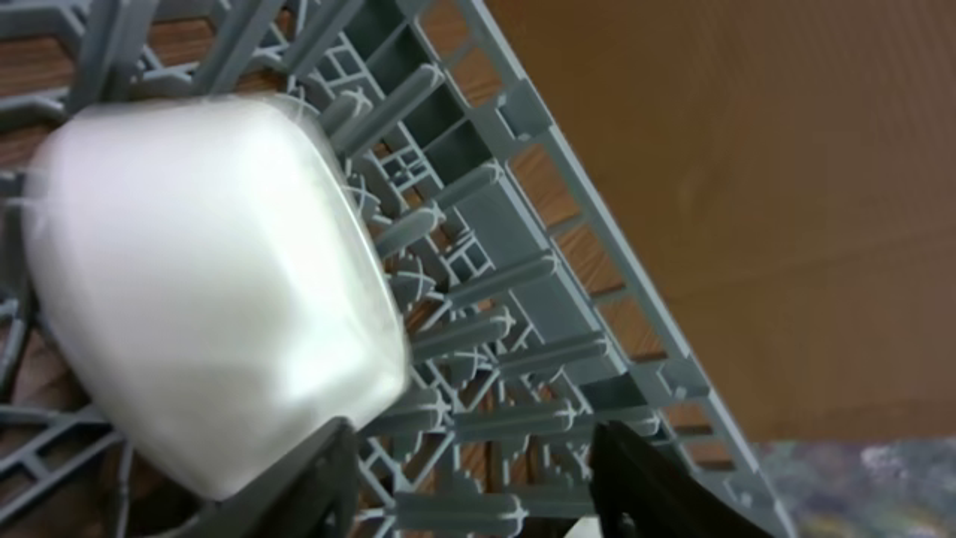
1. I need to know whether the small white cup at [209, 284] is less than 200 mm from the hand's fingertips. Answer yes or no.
yes
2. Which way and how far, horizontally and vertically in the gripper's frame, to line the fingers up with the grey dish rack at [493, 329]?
8 mm right and 39 mm down
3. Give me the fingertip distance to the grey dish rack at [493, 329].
approximately 114 mm
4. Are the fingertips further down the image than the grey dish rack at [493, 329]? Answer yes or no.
yes
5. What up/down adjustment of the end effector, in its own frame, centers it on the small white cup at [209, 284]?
25 mm up
